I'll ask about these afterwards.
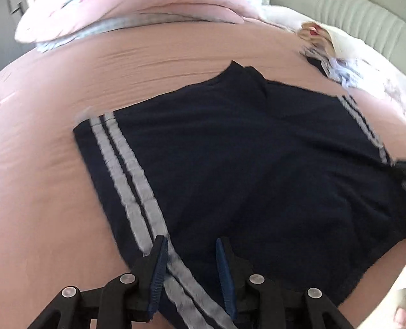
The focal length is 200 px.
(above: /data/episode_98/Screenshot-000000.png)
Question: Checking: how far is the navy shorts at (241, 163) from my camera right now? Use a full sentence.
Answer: The navy shorts at (241, 163) sits 17.4 cm from the camera.

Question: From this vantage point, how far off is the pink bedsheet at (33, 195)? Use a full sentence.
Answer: The distance between the lens and the pink bedsheet at (33, 195) is 14.8 cm.

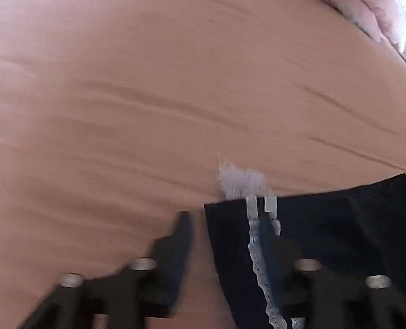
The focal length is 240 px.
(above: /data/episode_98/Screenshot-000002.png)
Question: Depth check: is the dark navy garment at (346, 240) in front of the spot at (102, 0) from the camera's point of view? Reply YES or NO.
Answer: YES

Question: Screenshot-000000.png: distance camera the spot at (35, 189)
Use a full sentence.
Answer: The distance from the camera to the spot at (35, 189) is 15.3 cm.

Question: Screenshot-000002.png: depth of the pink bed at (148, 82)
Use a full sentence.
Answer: From the lens, the pink bed at (148, 82) is about 15.6 cm away.

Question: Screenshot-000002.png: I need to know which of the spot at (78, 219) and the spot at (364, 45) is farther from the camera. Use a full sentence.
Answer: Of the spot at (78, 219) and the spot at (364, 45), the one sitting further away is the spot at (364, 45).

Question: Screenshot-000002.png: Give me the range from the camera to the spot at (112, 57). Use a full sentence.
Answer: The estimated depth of the spot at (112, 57) from the camera is 15.7 cm.

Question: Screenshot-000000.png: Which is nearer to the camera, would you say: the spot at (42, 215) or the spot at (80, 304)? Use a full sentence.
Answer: Of the two, the spot at (42, 215) and the spot at (80, 304), the one nearest the camera is the spot at (80, 304).

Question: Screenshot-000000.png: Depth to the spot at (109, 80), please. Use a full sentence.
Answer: The range from the camera to the spot at (109, 80) is 27.8 cm.

